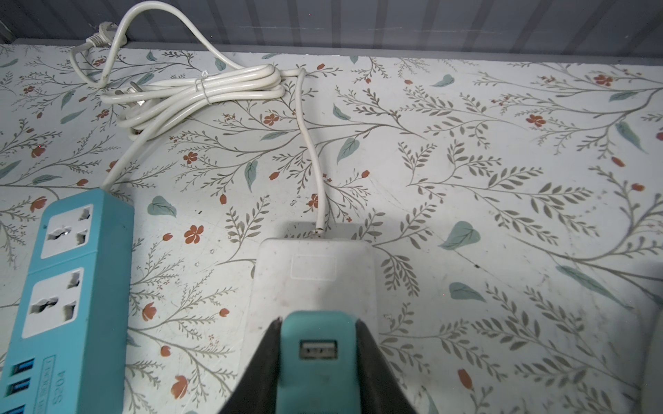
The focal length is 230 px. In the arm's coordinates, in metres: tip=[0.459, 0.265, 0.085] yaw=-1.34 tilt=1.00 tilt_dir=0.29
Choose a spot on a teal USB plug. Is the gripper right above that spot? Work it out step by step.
Teal USB plug: at (317, 373)
Spot straight below the gripper: (316, 334)
Gap right in the image ≈ 0.002 m
Gap up in the image ≈ -0.011 m
Image right, in the arm's axes = (cos(yaw), sin(yaw)) = (cos(-1.34), sin(-1.34)) = (0.229, -0.973)
Image up, in the arm's axes = (-sin(yaw), cos(yaw)) = (0.973, 0.229)
Move = gap right × image right + gap up × image up = 0.002 × (0.229, -0.973) + (-0.011) × (0.973, 0.229) = (-0.010, -0.004) m
Target = tip + move = (0.459, 0.265) + (-0.010, -0.004) = (0.449, 0.261) m
Distance to move = √((-0.010)² + (-0.004)²) = 0.011 m
Lined up (within 0.02 m)? 0.011 < 0.02, so yes
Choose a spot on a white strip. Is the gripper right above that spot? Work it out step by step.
White strip: at (316, 275)
Spot straight below the gripper: (316, 334)
Gap right in the image ≈ -0.004 m
Gap up in the image ≈ 0.032 m
Image right, in the arm's axes = (cos(yaw), sin(yaw)) = (cos(-1.34), sin(-1.34)) = (0.229, -0.973)
Image up, in the arm's axes = (-sin(yaw), cos(yaw)) = (0.973, 0.229)
Move = gap right × image right + gap up × image up = -0.004 × (0.229, -0.973) + 0.032 × (0.973, 0.229) = (0.030, 0.011) m
Target = tip + move = (0.459, 0.265) + (0.030, 0.011) = (0.489, 0.276) m
Distance to move = √(0.030² + 0.011²) = 0.032 m
Lined up (within 0.02 m)? 0.032 ≥ 0.02, so no
